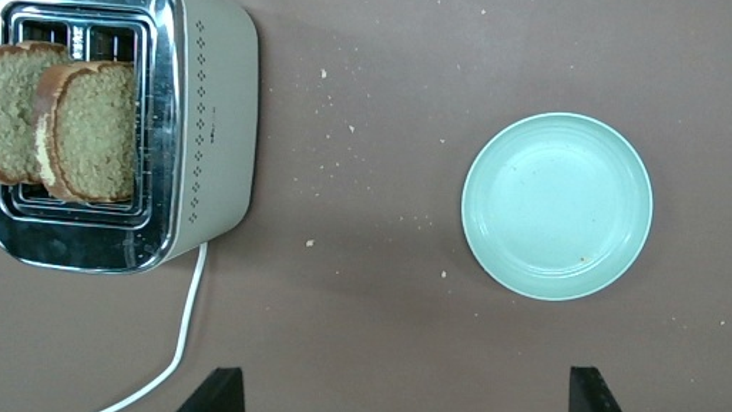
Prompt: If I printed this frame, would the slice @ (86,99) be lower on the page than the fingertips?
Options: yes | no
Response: no

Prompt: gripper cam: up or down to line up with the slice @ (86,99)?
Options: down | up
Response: up

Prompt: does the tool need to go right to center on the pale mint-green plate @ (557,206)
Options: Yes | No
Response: Yes

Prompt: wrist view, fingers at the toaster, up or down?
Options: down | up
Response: up

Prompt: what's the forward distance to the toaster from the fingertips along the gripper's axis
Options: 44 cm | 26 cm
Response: 26 cm

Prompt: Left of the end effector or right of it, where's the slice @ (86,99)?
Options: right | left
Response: left

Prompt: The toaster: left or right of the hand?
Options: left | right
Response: left

